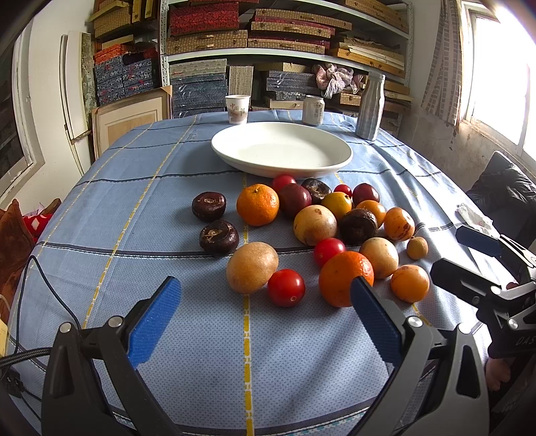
1. Put a dot at the midpoint of the metal bottle at (373, 100) and the paper cup: is the paper cup to the dot's right or left?
Left.
2. If the metal bottle at (373, 100) were pushed directly away from the centre of the photo, which way would it move in the image, left or right?
Right.
3. In a camera coordinate system whose z axis points into the scene, would the round tan fruit at (252, 265) sit at a lower z than the paper cup?
Yes.
